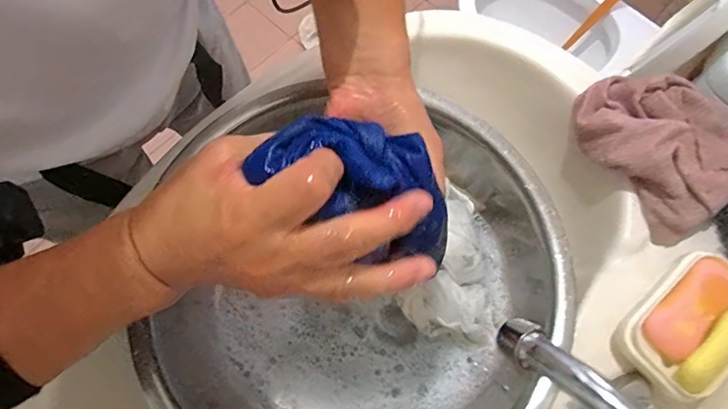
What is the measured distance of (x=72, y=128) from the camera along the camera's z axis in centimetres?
33.3

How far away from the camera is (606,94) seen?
0.47 metres

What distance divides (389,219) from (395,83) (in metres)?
0.13

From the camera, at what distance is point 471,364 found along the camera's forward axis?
468 millimetres

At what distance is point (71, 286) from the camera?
25.4 cm

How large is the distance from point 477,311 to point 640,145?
0.22 m

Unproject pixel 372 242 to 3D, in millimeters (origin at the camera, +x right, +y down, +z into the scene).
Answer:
(5, 20, 238)

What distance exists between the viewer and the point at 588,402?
0.687 feet

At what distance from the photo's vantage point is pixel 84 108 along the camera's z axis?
0.32m

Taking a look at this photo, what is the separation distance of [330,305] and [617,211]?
0.31 m

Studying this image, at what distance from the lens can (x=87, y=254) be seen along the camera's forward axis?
10.01 inches

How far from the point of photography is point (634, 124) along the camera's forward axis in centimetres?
43.9

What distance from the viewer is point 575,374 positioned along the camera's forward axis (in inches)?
8.57

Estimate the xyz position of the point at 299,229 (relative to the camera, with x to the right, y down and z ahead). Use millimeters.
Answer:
(-31, 12, 231)

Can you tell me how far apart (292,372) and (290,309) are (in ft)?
0.20

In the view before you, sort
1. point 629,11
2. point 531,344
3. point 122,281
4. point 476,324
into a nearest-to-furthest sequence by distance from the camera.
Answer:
point 531,344, point 122,281, point 476,324, point 629,11

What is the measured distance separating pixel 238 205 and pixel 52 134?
177 millimetres

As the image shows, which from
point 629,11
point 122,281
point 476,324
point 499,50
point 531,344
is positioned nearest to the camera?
point 531,344

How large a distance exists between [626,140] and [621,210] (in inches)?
2.81

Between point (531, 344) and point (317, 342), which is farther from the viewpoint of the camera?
point (317, 342)

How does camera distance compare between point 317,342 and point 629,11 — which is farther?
point 629,11

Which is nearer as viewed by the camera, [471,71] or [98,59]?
[98,59]

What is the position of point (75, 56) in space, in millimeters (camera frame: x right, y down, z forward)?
(-157, -81, 265)
